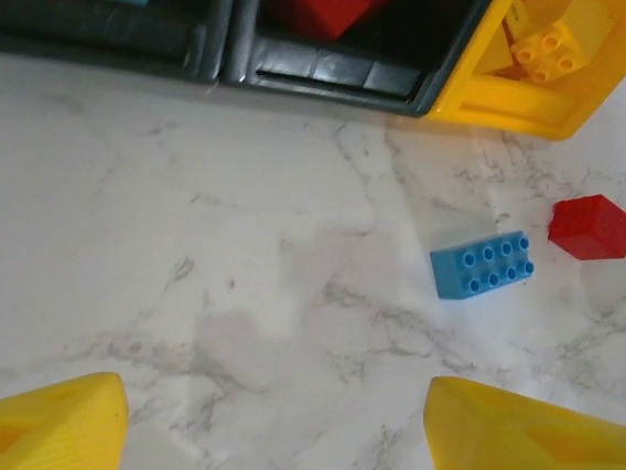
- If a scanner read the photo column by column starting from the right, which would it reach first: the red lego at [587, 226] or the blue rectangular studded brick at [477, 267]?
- the red lego
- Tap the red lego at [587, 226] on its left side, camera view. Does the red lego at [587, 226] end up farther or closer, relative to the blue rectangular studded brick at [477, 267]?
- farther
